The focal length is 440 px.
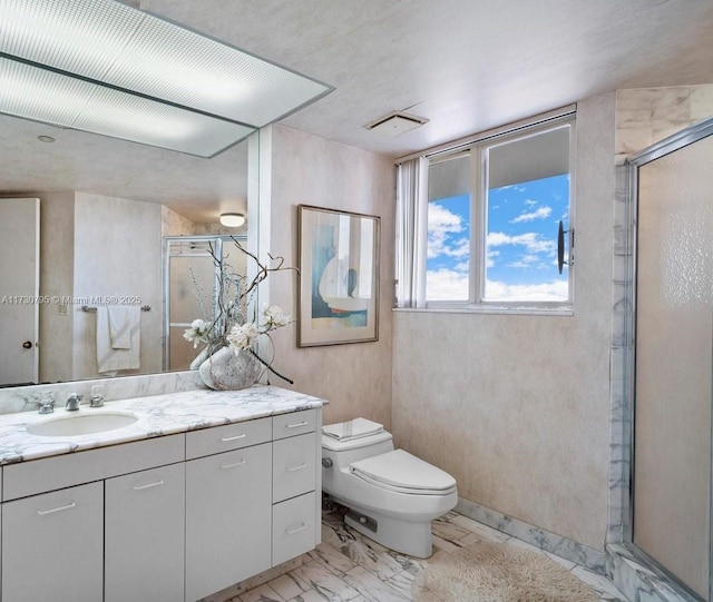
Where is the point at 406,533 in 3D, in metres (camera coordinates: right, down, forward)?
(0.25, 1.19, 2.25)

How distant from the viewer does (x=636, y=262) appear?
2051 mm

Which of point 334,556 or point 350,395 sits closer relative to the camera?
point 334,556

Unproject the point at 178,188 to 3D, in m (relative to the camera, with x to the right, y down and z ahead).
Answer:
(-0.90, -0.57, 2.25)

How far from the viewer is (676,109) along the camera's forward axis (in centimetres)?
204

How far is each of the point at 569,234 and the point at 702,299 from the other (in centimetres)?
70

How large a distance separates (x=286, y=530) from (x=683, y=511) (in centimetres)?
165

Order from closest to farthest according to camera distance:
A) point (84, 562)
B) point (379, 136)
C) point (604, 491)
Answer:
point (84, 562) < point (604, 491) < point (379, 136)

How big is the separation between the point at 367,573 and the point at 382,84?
90.8 inches

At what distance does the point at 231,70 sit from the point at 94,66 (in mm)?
533

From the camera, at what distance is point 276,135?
2.50 m

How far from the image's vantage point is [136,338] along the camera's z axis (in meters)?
2.13

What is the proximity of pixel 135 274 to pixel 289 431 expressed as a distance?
1038mm

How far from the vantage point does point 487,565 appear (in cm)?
216

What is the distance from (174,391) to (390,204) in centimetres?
185

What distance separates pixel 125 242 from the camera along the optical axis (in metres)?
2.07

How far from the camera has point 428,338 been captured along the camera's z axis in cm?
291

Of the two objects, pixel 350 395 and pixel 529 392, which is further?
pixel 350 395

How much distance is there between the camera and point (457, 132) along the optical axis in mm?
2656

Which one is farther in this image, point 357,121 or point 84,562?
point 357,121

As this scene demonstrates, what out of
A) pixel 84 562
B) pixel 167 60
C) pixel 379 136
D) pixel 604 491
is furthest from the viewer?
pixel 379 136

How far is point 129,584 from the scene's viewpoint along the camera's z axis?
1.55 metres

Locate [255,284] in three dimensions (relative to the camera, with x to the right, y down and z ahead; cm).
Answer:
(-56, -9, 247)
